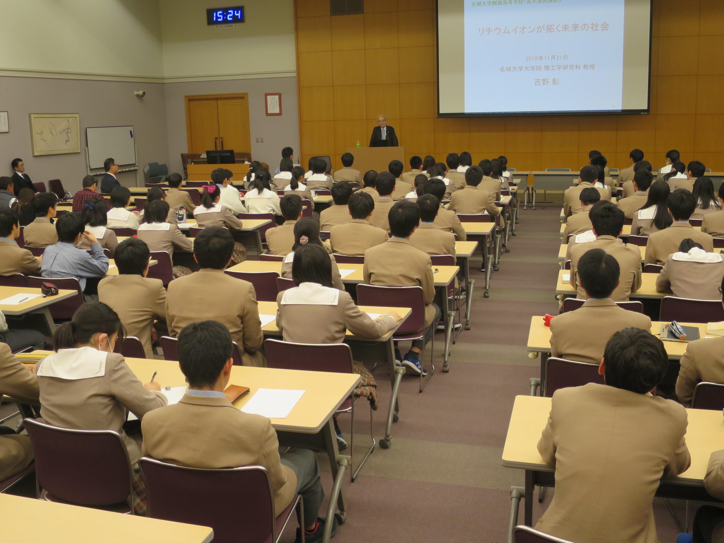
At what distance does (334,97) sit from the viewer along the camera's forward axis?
43.9ft

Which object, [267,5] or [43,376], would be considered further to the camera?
[267,5]

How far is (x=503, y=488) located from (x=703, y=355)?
1147mm

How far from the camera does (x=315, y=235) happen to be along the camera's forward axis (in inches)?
162

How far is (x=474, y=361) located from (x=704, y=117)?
9191mm

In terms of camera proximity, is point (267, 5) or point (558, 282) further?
point (267, 5)

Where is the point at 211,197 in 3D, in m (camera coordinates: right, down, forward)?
(-1.62, -0.80, 6.87)

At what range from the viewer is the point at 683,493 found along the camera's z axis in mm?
2209

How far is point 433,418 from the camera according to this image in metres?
3.90

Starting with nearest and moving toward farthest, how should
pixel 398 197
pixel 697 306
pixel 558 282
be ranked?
1. pixel 697 306
2. pixel 558 282
3. pixel 398 197

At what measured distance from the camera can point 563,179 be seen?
1104cm

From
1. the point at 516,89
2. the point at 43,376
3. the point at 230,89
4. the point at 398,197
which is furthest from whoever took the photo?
the point at 230,89

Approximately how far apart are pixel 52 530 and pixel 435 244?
11.9 feet

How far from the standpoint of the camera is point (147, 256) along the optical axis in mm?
3635

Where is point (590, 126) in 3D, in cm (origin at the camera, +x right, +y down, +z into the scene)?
(429, -271, 1198)

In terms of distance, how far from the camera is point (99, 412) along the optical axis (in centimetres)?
227

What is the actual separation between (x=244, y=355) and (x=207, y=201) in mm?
3743

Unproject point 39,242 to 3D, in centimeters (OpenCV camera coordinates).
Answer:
(-287, -26, 568)

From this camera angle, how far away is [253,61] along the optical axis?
13.8m

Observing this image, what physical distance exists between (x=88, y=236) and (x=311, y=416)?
10.3 ft

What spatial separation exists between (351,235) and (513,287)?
2.47 meters

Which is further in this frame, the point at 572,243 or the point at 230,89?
the point at 230,89

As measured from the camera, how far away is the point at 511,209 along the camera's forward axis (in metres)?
9.58
